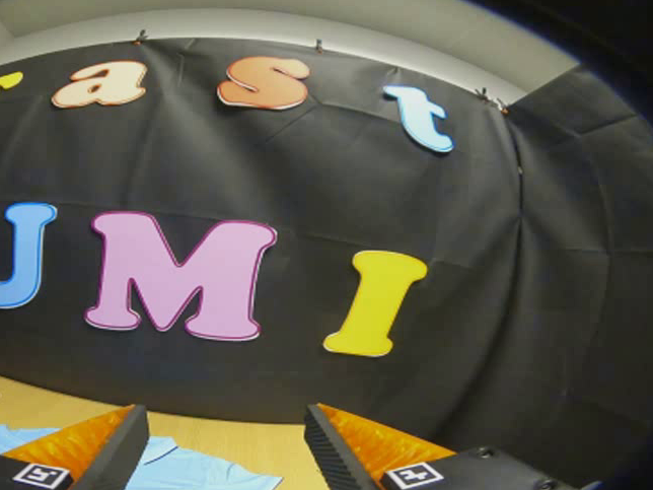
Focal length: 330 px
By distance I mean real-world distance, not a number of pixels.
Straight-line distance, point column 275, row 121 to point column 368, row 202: 0.24 m.
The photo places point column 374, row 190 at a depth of 0.61 m.
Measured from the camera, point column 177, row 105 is 0.54 m away.
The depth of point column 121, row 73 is 0.52 m.
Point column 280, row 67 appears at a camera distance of 0.60 m.
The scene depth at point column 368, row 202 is 0.61 m.
